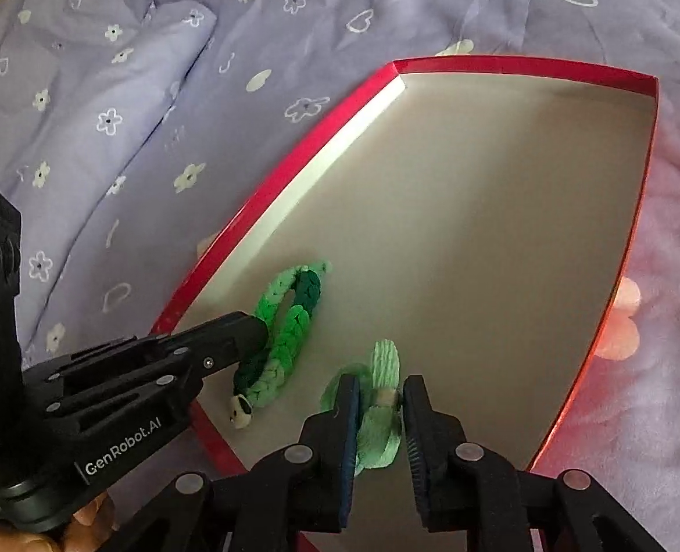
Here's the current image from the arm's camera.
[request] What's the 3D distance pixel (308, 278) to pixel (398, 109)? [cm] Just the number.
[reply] 16.0
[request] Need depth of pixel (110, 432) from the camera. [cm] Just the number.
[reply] 8.4
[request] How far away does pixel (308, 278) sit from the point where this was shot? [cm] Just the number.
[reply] 18.4
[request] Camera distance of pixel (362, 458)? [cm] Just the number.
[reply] 10.7
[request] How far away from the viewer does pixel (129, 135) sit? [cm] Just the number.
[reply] 47.7
